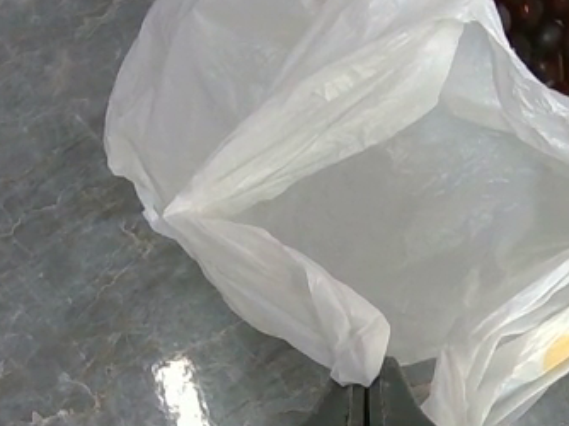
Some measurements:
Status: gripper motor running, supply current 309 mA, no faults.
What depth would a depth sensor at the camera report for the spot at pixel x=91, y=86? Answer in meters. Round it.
0.40 m
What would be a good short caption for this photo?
An open white plastic bag on a grey marbled surface.
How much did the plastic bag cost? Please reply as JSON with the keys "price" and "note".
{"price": null, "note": "The photo doesn't show what the bag cost, so I can't tell."}
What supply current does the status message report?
309 mA
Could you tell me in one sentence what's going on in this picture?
A thin white plastic bag lies open on a shiny grey marbled surface, with a dark gripper at the bottom edge and some dark red round items in the top right corner.
